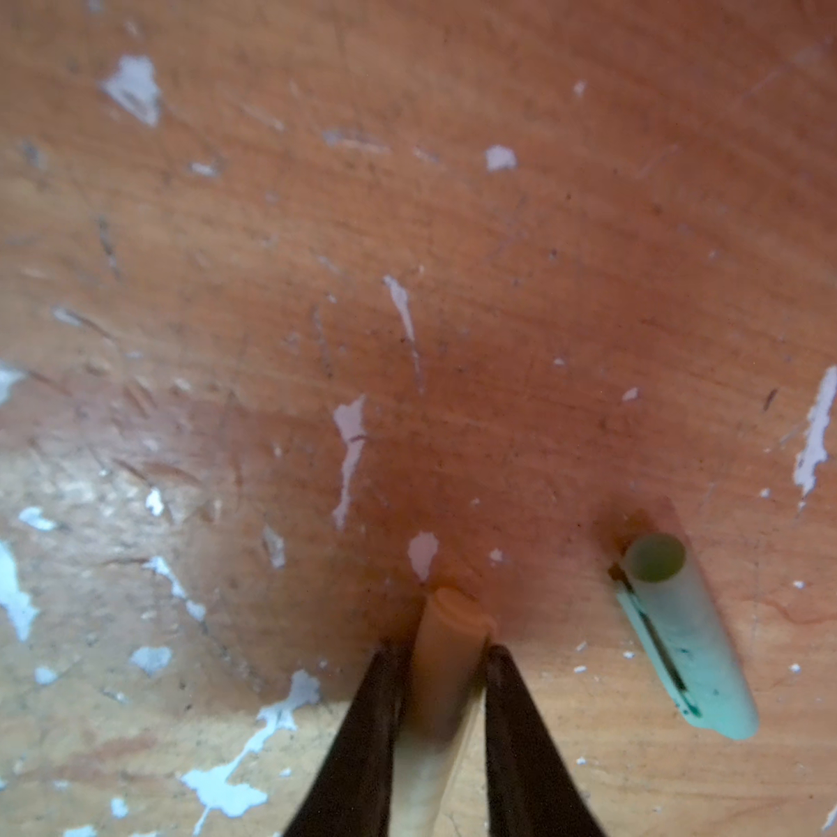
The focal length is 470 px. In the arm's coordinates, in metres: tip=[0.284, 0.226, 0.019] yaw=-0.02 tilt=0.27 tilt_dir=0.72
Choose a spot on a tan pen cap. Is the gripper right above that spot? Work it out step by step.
Tan pen cap: at (439, 674)
Spot straight below the gripper: (436, 673)
Error right in the picture ≈ 0.000 m
Error up in the picture ≈ 0.003 m
Picture right, in the arm's axes = (cos(yaw), sin(yaw)) = (cos(-0.02), sin(-0.02)) = (1.000, -0.020)
Picture up, in the arm's axes = (-sin(yaw), cos(yaw)) = (0.020, 1.000)
Move = error right · picture right + error up · picture up = 0.000 · (1.000, -0.020) + 0.003 · (0.020, 1.000) = (0.000, 0.003) m
New position = tip + move = (0.284, 0.226) + (0.000, 0.003) = (0.284, 0.229) m
Distance to move = √(0.000² + 0.003²) = 0.003 m
Lined up (within 0.02 m)? 0.003 < 0.02, so yes
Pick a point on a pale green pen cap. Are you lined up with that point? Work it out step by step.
Pale green pen cap: at (685, 638)
Spot straight below the gripper: (436, 673)
Error right in the picture ≈ 0.052 m
Error up in the picture ≈ 0.004 m
Picture right, in the arm's axes = (cos(yaw), sin(yaw)) = (cos(-0.02), sin(-0.02)) = (1.000, -0.020)
Picture up, in the arm's axes = (-sin(yaw), cos(yaw)) = (0.020, 1.000)
Move = error right · picture right + error up · picture up = 0.052 · (1.000, -0.020) + 0.004 · (0.020, 1.000) = (0.052, 0.003) m
New position = tip + move = (0.284, 0.226) + (0.052, 0.003) = (0.336, 0.229) m
Distance to move = √(0.052² + 0.003²) = 0.052 m
Lined up (within 0.02 m)? 0.052 ≥ 0.02, so no
